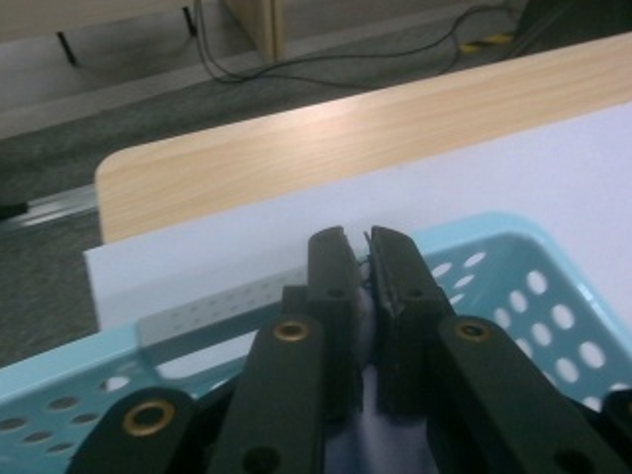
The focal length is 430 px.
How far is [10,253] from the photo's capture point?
0.97 metres

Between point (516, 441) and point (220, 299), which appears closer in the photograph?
point (516, 441)

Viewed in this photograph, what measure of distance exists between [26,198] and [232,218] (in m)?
1.07

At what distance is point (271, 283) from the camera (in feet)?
0.46

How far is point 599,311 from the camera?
14.1cm

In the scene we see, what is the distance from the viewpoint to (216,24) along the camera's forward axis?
5.081 feet

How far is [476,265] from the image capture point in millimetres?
172

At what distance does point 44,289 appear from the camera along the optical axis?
930 millimetres

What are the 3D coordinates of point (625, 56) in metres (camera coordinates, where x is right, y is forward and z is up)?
(0.300, 0.412, 0.175)

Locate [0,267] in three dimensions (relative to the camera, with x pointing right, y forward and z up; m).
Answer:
(-0.707, 0.954, -0.069)

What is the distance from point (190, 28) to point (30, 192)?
2.657 feet

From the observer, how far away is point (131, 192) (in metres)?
0.29

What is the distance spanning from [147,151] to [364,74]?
1253 mm

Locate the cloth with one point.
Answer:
(382, 443)

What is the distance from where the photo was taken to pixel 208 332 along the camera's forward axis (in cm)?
13.6

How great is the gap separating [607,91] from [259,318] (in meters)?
0.40

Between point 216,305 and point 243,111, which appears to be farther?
point 243,111

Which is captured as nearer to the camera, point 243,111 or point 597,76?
point 597,76
